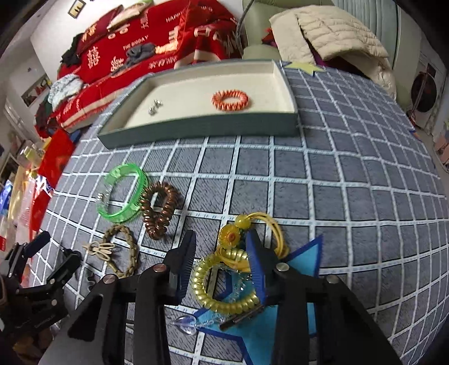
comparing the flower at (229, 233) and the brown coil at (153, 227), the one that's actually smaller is the flower.
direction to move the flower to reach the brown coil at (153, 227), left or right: left
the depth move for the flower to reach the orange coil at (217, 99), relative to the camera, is farther
